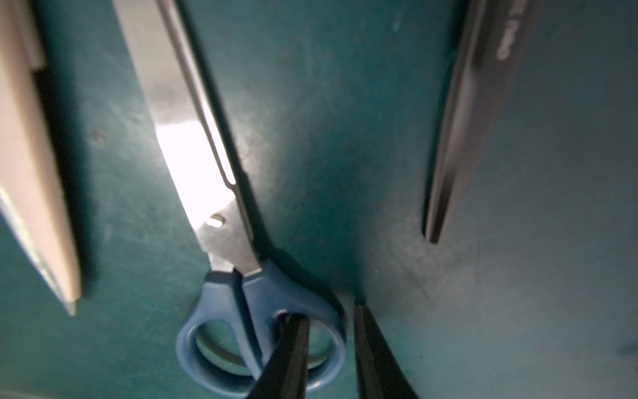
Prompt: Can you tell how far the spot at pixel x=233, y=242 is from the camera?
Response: about 2.9in

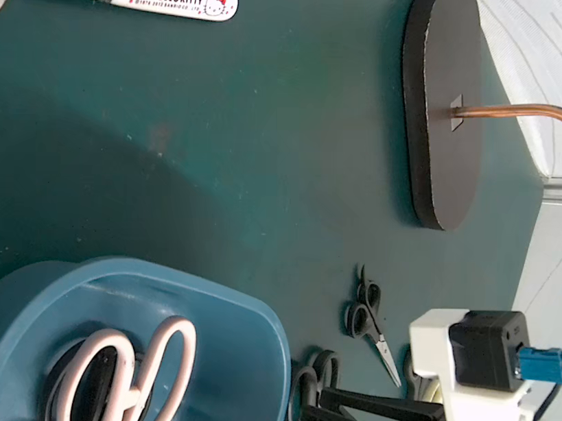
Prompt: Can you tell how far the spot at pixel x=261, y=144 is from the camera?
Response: about 12.1in

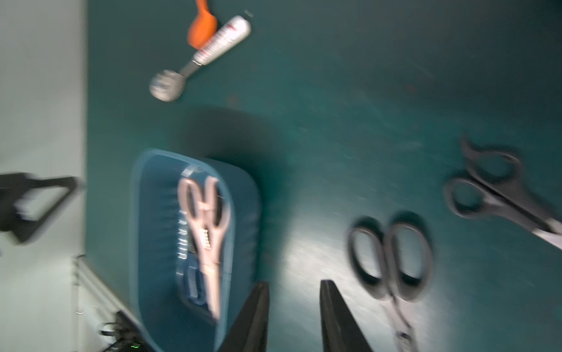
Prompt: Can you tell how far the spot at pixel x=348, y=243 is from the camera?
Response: about 8.3in

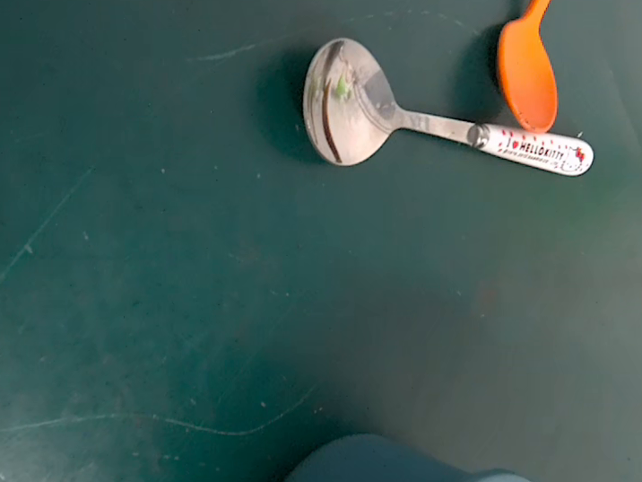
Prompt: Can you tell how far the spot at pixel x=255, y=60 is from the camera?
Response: about 7.2in

